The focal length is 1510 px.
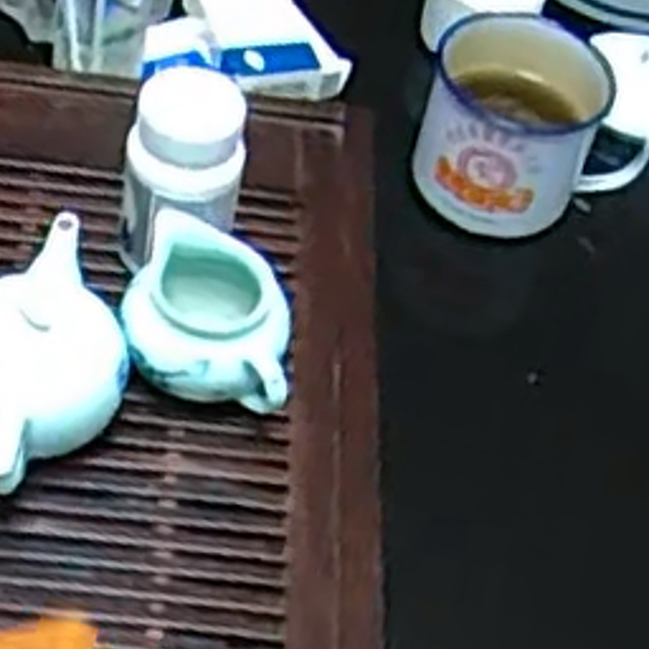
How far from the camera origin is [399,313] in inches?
38.96

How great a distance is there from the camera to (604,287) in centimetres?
97.2

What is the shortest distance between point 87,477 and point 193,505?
0.05 metres

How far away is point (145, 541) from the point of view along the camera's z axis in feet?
2.31

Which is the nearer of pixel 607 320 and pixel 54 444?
pixel 54 444

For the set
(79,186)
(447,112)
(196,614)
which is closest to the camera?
(196,614)

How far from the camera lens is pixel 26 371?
0.67m

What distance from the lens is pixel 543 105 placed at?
92.5cm

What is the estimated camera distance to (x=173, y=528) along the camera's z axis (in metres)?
0.71

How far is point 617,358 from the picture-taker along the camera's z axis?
3.167 feet

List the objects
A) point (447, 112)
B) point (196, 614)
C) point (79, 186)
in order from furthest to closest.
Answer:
point (447, 112) > point (79, 186) > point (196, 614)

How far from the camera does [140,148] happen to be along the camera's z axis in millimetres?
734

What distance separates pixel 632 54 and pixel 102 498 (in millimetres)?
496

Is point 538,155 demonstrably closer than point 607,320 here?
Yes

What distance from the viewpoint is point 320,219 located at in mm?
840

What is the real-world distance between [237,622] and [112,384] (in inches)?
4.69

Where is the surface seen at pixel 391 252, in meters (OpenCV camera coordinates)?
(0.044, -0.047, 0.993)

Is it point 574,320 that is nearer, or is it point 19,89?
point 19,89

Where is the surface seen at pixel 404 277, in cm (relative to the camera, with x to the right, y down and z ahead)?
(5.1, -3.1, 99.0)

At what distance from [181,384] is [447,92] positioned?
0.29 m

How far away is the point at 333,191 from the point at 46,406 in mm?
247

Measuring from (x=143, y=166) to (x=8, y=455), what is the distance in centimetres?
16.3

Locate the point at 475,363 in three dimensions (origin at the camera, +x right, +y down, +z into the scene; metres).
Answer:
(0.095, 0.024, 0.982)
